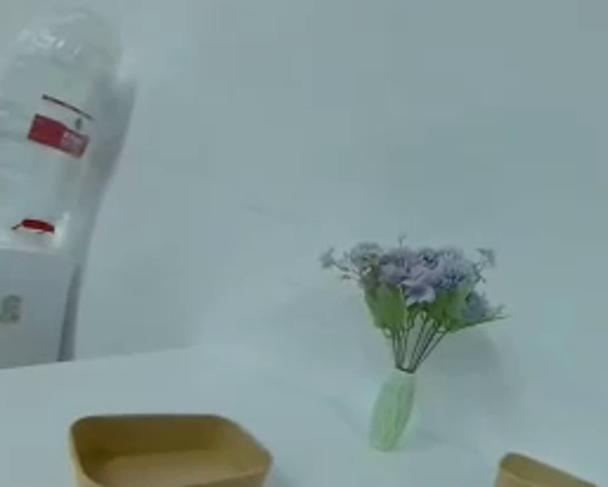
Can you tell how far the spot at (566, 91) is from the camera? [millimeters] About 587 millimeters from the camera.
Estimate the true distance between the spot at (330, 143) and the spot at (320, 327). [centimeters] Somewhere around 36.2 centimeters.
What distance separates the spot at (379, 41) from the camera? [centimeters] About 76.4 centimeters from the camera.
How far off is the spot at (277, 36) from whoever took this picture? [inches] 34.2 inches from the camera.
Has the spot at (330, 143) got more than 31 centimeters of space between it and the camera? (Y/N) Y
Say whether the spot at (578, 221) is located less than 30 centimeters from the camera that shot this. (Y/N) N
